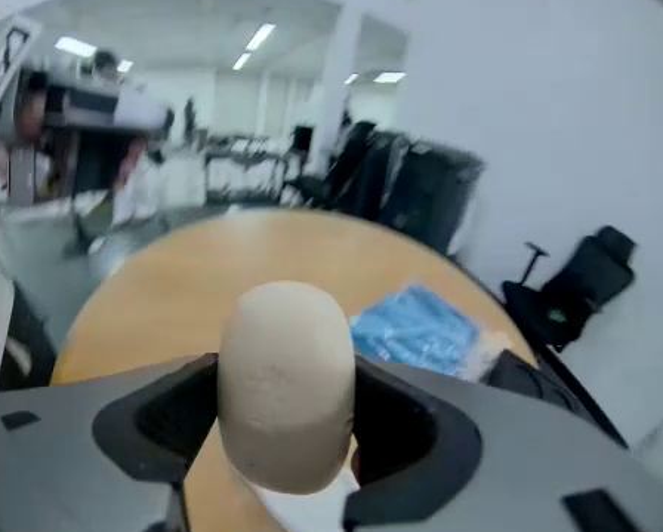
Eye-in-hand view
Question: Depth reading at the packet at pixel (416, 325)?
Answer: Somewhere near 413 mm.

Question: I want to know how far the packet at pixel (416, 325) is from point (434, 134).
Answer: I get 2326 mm.

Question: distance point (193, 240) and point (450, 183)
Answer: Straight line: 1597 mm.

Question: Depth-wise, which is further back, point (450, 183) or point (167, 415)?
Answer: It's point (450, 183).

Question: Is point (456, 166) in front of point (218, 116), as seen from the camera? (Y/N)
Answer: Y

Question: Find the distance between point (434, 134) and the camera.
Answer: It's about 2014 mm away.

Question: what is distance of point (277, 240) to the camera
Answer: 598 mm.

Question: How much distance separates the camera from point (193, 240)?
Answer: It's about 513 mm away.

